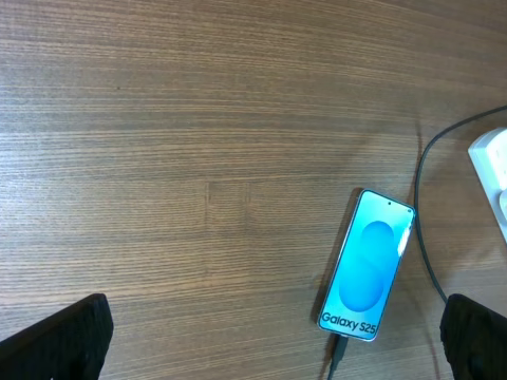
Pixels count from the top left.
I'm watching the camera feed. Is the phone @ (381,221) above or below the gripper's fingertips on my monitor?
above
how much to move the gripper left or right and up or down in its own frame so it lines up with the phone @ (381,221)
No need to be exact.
10 cm to the right; 11 cm down
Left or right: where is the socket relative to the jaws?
right
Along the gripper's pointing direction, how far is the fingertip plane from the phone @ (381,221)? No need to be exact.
23 cm
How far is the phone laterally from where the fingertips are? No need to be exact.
10 cm to the right
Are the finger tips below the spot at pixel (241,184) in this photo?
yes
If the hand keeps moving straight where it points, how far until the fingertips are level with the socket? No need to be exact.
29 cm
